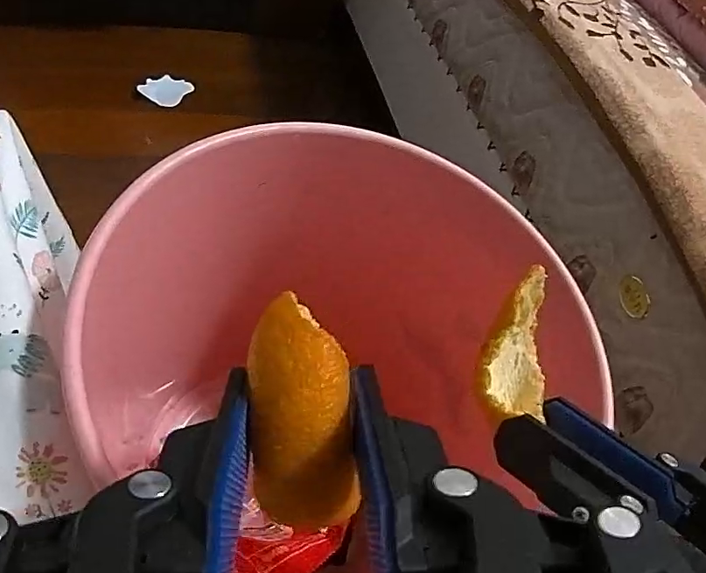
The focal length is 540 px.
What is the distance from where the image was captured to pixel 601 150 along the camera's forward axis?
0.507 meters

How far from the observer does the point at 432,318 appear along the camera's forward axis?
324 mm

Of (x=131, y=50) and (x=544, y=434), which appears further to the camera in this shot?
(x=131, y=50)

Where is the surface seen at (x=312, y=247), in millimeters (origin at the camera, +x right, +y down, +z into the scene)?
(-23, -22, 304)

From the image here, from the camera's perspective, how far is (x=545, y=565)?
7.1cm

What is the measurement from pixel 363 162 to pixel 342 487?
7.34 inches

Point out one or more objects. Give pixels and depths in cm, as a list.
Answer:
- small white scrap (165, 88): 98.4 cm
- bed (618, 93): 48.3 cm
- pink bin (128, 223): 19.3 cm

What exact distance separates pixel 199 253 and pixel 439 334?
153mm

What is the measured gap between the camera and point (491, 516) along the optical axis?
7.4 cm

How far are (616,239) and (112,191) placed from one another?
754 millimetres

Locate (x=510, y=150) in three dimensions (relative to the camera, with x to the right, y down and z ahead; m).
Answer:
(0.203, -0.169, 0.652)

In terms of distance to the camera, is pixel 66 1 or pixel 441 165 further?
pixel 66 1

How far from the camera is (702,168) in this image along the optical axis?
43.4 cm

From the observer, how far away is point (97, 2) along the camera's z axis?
970 millimetres

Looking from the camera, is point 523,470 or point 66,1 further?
point 66,1

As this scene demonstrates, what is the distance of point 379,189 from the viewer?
0.917 feet

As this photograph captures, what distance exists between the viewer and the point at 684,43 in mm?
620

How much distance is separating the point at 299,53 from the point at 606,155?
868 millimetres
